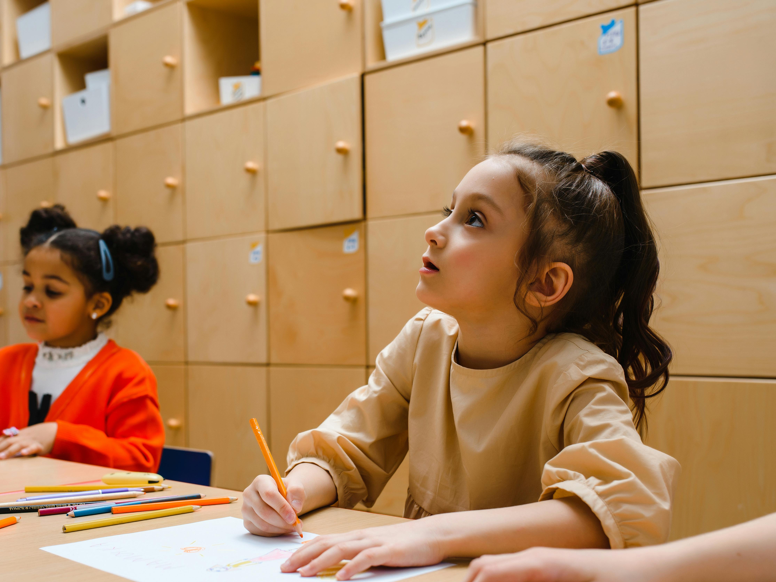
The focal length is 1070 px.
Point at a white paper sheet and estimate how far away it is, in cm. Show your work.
Position in the image: (221, 566)
Endpoints: (45, 548), (446, 566)
Span in pixels = √((446 − 45)² + (566 − 548)²) = 401 px
Physical span ≈ 35.0 cm
Distance from the camera = focal length × physical span / span in pixels = 1070 × 35.0 / 401 = 93.4 cm
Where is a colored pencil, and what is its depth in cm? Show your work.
Position in the image: (127, 518)
Endpoints: (61, 528), (198, 507)
Span in pixels = √((198 − 61)² + (528 − 507)²) = 139 px
Physical span ≈ 14.0 cm
Distance from the camera = focal length × physical span / span in pixels = 1070 × 14.0 / 139 = 107.8 cm
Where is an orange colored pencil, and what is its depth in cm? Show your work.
Position in the image: (173, 504)
Endpoints: (111, 510), (237, 498)
Span in pixels = √((237 − 111)² + (510 − 498)²) = 127 px
Physical span ≈ 13.3 cm
Distance from the camera = focal length × physical span / span in pixels = 1070 × 13.3 / 127 = 112.1 cm
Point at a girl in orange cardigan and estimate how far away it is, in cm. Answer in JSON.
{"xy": [51, 371], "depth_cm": 195.1}
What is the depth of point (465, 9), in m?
2.288
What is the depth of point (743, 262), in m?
1.882
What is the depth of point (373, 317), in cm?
250.3
